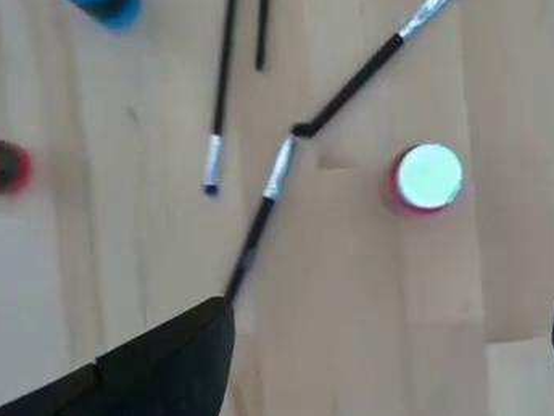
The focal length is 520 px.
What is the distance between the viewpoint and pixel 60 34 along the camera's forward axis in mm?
348

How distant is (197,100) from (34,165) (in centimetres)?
10.9

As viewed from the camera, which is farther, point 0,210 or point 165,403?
point 0,210

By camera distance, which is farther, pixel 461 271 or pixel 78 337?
pixel 78 337

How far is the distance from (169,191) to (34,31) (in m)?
0.129

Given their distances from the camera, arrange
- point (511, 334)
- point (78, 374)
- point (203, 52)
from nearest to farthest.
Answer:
point (78, 374) → point (511, 334) → point (203, 52)

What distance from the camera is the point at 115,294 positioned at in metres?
0.339

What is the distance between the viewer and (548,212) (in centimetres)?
29.9

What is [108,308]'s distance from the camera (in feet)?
1.115

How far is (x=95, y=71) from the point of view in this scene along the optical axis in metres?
0.344

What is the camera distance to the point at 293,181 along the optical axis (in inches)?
12.73

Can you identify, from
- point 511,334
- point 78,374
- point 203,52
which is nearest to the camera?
point 78,374

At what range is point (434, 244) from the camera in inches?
12.18

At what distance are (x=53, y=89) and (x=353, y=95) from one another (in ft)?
0.607

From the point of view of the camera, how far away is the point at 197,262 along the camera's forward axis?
0.332 metres

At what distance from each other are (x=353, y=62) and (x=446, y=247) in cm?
12.6

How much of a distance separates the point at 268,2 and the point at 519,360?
266 millimetres

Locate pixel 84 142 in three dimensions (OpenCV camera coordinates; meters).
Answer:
(-0.116, -0.040, 0.344)

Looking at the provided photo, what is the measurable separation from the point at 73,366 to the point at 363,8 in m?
0.284

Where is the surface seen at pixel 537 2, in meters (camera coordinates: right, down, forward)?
(0.157, -0.125, 0.303)

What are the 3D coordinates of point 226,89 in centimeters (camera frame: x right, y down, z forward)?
(-2.9, -7.2, 33.0)

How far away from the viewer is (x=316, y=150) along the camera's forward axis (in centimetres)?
32.2

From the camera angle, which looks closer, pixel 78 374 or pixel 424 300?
pixel 78 374
